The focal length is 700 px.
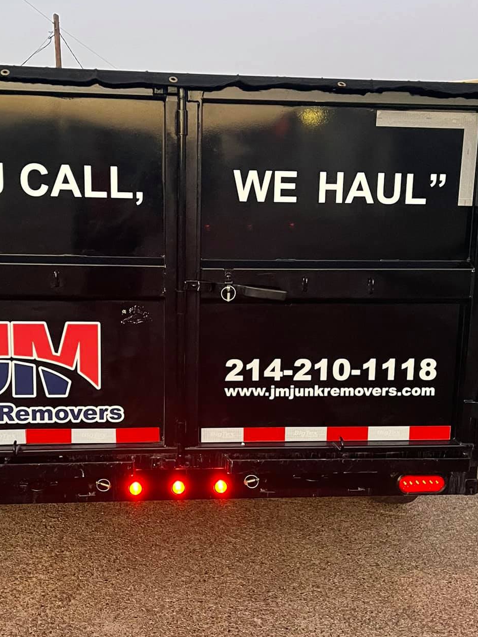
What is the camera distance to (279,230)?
3.51 meters

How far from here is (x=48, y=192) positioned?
3.32m

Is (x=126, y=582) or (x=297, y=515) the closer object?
(x=126, y=582)

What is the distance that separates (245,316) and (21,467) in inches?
53.4

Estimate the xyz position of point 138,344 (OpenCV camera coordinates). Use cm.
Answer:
(-50, 13, 351)

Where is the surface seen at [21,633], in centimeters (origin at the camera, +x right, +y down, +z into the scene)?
(-107, 154, 336)

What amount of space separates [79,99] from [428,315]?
203cm

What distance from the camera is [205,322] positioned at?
3.53 metres

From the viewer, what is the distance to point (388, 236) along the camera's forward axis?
3.59m

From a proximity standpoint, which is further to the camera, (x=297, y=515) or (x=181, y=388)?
(x=297, y=515)

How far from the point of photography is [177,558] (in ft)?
13.6

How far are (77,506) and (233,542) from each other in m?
1.19

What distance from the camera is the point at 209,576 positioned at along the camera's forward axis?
3.96m

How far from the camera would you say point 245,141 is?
11.2 ft

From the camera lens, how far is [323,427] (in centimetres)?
369

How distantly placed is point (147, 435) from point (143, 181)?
1276 millimetres

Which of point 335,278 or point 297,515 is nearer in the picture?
point 335,278

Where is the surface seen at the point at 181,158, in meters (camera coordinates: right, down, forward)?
(-0.28, -0.76, 3.38)

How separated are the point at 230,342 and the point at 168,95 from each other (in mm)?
1222

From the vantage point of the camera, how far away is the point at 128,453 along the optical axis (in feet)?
11.7

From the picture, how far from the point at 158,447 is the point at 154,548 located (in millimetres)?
1020
